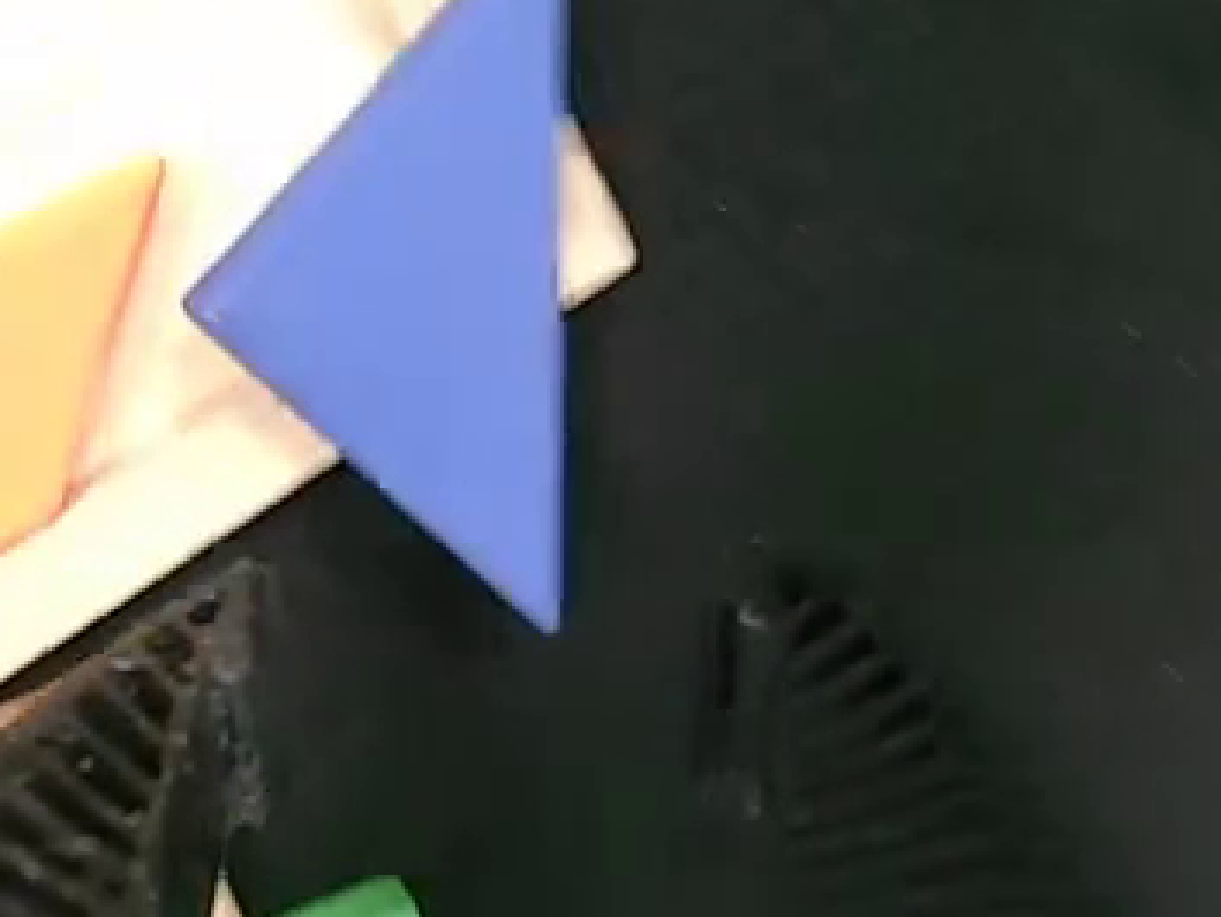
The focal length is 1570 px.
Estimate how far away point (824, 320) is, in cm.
17.4
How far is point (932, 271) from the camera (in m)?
0.177
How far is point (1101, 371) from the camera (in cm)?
18.7
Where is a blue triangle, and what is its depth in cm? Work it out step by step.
Location: (385, 295)
Opposite edges: (212, 269), (555, 271)
Size in the image = √((555 − 212)² + (271 − 269)²) = 343 px
Physical size ≈ 3.2 cm
Distance = focal length × physical size ÷ size in the image = 1570 × 3.2 ÷ 343 = 14.6 cm
